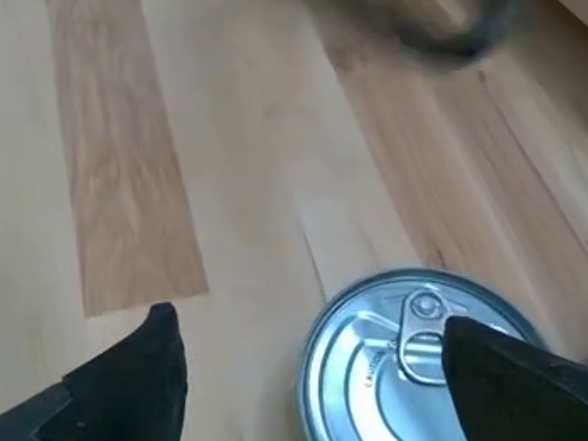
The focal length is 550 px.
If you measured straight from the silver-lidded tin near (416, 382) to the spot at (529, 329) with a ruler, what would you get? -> 4.4 centimeters.
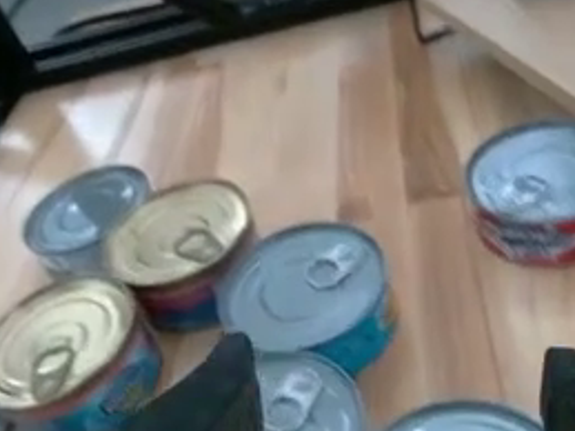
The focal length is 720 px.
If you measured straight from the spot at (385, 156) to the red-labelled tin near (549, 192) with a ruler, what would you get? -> 13.8 centimeters.
